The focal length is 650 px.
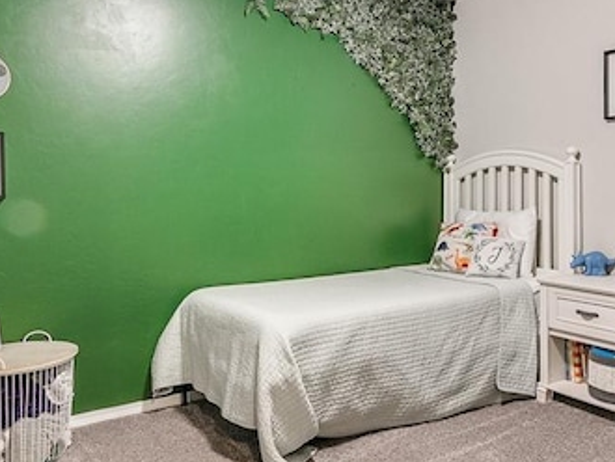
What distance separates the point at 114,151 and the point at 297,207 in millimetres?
1122

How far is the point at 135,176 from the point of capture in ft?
10.6

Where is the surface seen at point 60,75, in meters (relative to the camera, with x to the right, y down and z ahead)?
(-1.16, -0.73, 2.97)

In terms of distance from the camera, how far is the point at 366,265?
4.10m

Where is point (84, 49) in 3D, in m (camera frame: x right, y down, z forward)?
(-1.07, -0.87, 3.02)

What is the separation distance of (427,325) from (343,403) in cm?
55

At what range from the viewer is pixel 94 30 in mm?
3029

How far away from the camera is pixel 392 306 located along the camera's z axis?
9.83 feet

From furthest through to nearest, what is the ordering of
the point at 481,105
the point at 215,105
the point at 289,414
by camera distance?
the point at 481,105
the point at 215,105
the point at 289,414

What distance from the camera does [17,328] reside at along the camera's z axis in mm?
2948

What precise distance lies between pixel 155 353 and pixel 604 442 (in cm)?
209

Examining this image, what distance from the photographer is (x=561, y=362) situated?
3.54 meters

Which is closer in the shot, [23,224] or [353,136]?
[23,224]

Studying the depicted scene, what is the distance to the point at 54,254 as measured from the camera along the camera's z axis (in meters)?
3.02

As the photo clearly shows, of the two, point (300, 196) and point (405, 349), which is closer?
point (405, 349)

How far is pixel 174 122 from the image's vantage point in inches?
130

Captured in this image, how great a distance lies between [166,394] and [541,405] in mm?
1901

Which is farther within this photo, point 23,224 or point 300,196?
point 300,196

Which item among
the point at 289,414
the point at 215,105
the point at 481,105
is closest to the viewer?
the point at 289,414

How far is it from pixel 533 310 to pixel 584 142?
978mm

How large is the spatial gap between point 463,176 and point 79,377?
8.60 feet

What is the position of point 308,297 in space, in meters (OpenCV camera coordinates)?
(0.00, 0.31, 3.18)

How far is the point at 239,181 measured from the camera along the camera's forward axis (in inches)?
140
